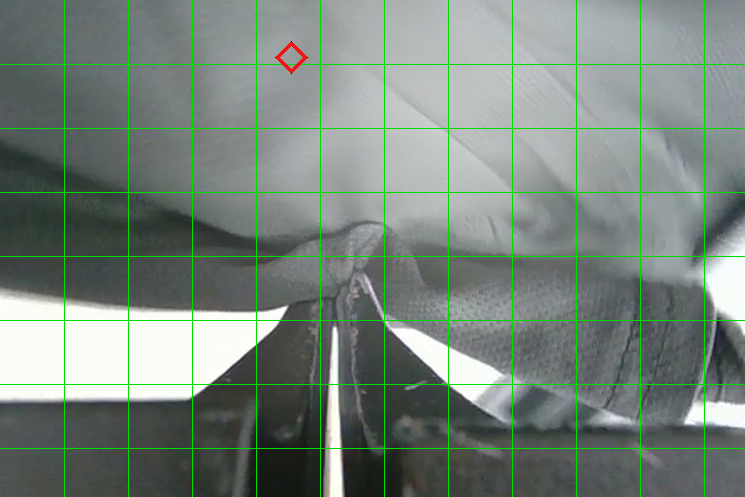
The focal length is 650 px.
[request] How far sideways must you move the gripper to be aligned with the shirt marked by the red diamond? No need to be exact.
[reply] Left by 9mm.
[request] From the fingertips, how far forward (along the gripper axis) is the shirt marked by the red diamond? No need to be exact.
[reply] Approx. 19mm.
